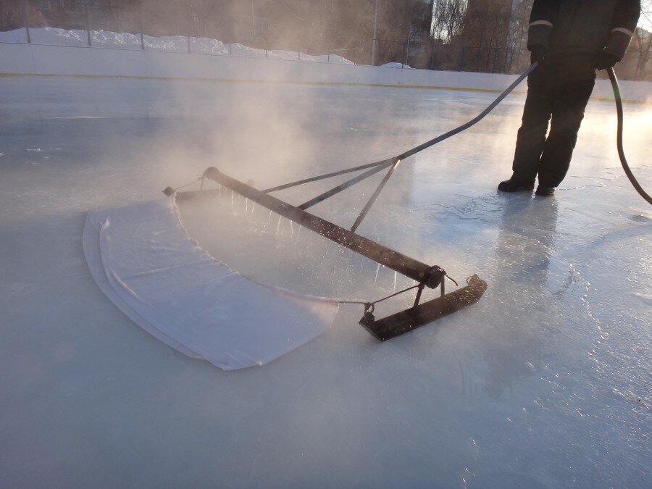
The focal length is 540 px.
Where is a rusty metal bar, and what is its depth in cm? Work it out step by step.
Position in the image: (335, 232)
Edges: (204, 173), (441, 279)
Apparent size = sqrt((441 - 204)**2 + (279 - 173)**2) = 260 px
True size ~ 114.4 cm
Distance = focal length * true size / apparent size = 540 * 114.4 / 260 = 237.6 cm
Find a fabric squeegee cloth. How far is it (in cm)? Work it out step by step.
Position in the image: (194, 290)
Edges: (85, 233), (301, 344)
Apparent size = sqrt((301 - 85)**2 + (344 - 233)**2) = 243 px
True size ~ 100.4 cm
Distance = focal length * true size / apparent size = 540 * 100.4 / 243 = 223.1 cm
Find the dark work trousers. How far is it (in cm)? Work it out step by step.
Position in the image: (566, 114)
Edges: (532, 181), (573, 56)
Apparent size = sqrt((573 - 532)**2 + (181 - 56)**2) = 132 px
True size ~ 90.7 cm
Distance = focal length * true size / apparent size = 540 * 90.7 / 132 = 371.0 cm
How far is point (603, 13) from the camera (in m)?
3.367
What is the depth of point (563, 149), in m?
3.697
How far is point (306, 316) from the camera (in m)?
2.139
